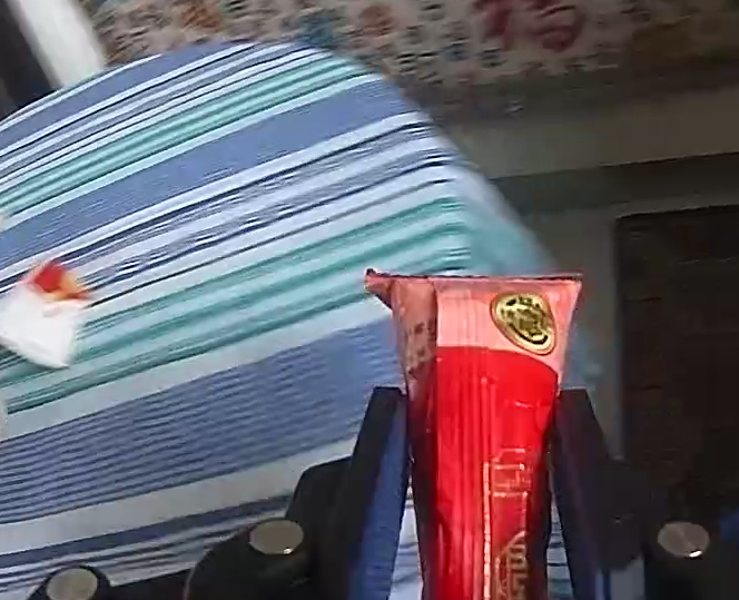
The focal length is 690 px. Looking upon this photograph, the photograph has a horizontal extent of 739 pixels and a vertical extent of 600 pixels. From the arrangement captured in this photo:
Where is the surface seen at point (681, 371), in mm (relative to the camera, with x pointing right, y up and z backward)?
(330, -83, -674)

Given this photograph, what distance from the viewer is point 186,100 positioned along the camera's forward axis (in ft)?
1.540

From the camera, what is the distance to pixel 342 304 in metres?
0.280

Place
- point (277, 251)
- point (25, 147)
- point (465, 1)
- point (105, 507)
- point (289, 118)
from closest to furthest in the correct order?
1. point (105, 507)
2. point (277, 251)
3. point (289, 118)
4. point (25, 147)
5. point (465, 1)

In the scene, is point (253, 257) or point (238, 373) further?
point (253, 257)

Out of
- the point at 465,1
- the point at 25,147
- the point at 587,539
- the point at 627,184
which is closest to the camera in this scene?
the point at 587,539

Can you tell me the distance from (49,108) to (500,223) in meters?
0.443

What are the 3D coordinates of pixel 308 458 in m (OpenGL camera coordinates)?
(-0.022, -0.055, -0.233)

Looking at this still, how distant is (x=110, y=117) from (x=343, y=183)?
0.255 metres

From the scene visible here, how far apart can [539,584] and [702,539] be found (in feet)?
0.097

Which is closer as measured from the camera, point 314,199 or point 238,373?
point 238,373

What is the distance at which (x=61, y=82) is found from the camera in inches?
29.14

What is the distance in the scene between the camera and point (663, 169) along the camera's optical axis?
774 mm

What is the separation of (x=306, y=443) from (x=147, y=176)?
0.790ft

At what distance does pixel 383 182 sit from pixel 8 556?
9.63 inches

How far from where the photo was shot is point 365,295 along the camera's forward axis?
280 millimetres

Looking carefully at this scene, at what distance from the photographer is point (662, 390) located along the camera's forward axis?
0.668 m

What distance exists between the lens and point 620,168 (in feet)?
2.592

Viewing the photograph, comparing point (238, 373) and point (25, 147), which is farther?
point (25, 147)

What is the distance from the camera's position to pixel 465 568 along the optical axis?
3.84 inches

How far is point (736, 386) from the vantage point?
0.637 meters

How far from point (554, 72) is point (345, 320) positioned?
0.515 m

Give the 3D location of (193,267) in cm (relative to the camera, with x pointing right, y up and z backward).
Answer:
(-8.7, 1.4, -32.8)
